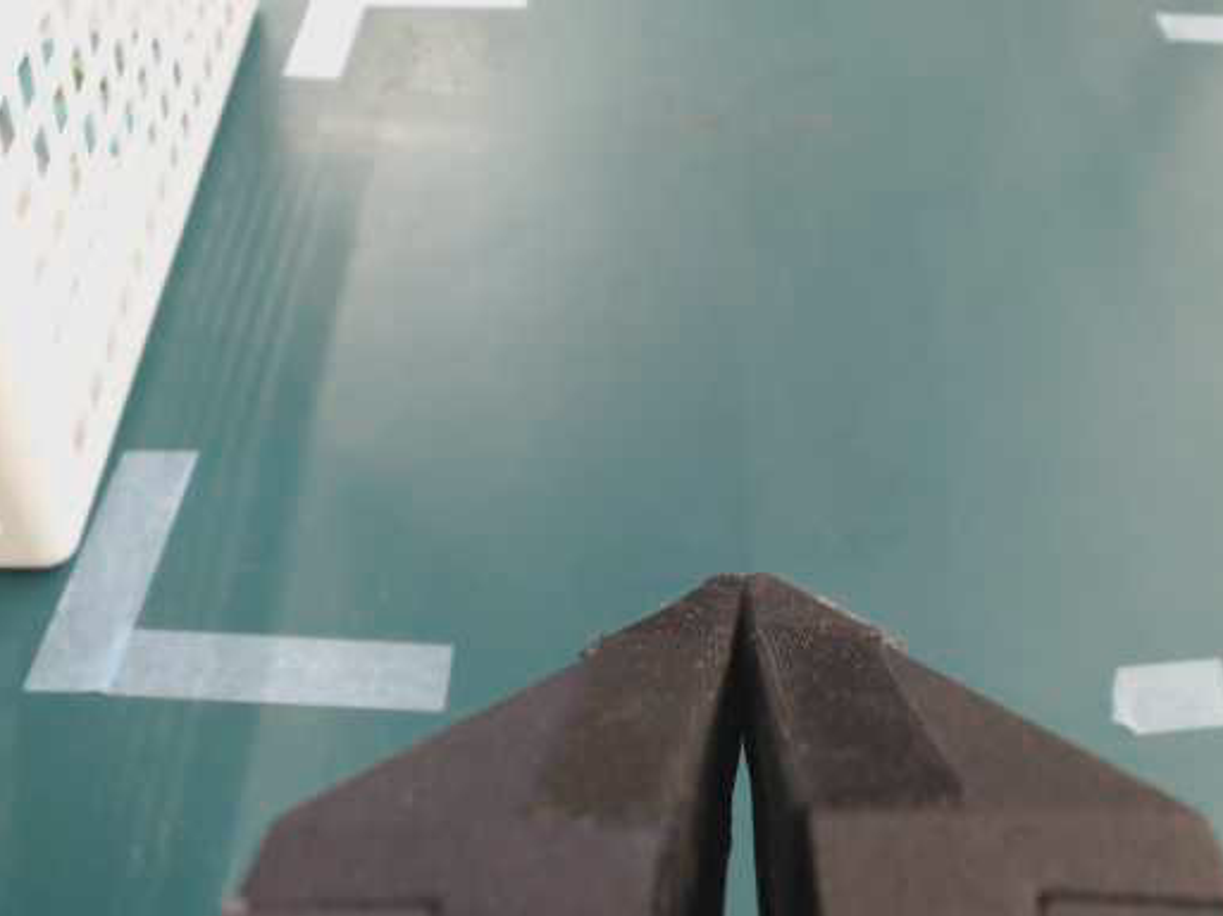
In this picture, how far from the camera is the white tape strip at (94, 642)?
325 mm
